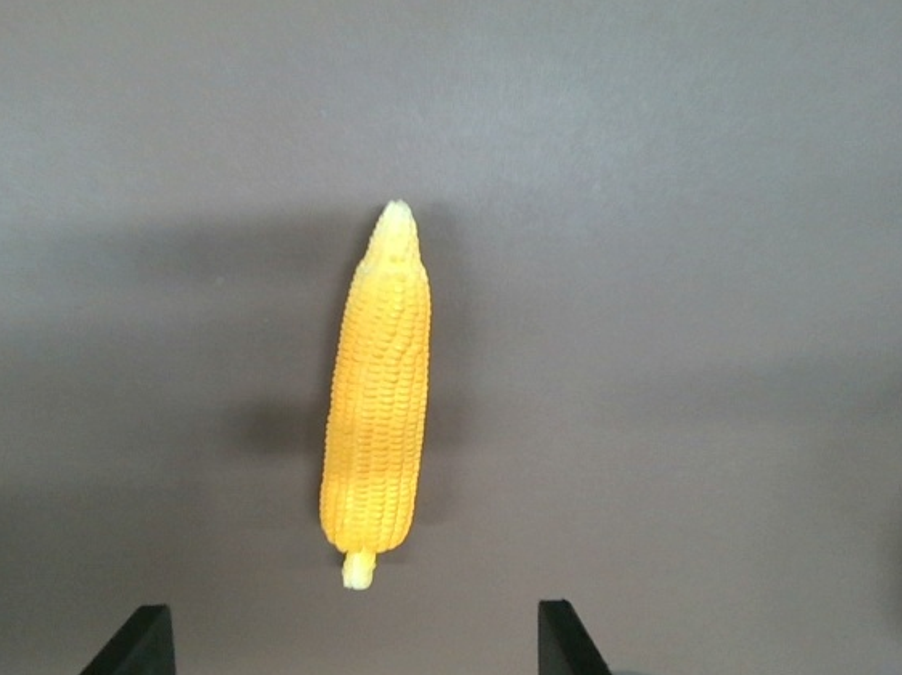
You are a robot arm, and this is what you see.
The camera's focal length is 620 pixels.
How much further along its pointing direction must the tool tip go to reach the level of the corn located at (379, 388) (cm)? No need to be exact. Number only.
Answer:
14
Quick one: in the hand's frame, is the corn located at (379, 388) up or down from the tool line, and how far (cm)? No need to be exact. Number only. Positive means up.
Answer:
4
